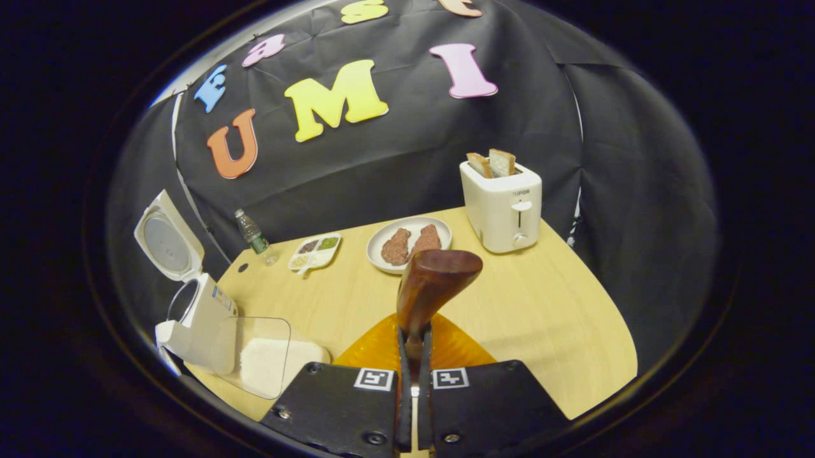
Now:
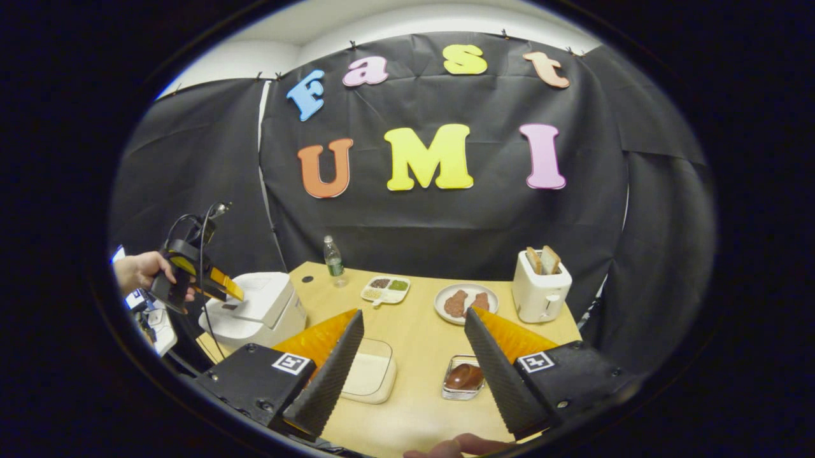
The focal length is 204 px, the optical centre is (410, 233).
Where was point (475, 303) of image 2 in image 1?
[420, 241]
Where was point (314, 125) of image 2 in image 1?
[218, 111]
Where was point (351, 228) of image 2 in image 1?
[273, 197]
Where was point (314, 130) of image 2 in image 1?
[219, 115]
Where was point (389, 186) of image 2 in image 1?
[298, 137]
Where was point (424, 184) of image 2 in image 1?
[334, 124]
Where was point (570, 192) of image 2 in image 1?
[508, 102]
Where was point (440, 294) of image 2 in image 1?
[375, 239]
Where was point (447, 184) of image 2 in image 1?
[359, 116]
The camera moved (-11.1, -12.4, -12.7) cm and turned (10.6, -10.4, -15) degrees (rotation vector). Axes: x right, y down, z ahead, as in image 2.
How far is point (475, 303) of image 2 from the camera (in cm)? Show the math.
Same point in image 1: (420, 241)
Lens distortion: too large to triangulate
Depth by eye ≈ 58.1 cm
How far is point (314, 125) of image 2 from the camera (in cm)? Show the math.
Same point in image 1: (218, 111)
Lens distortion: too large to triangulate
Depth by eye ≈ 78.6 cm
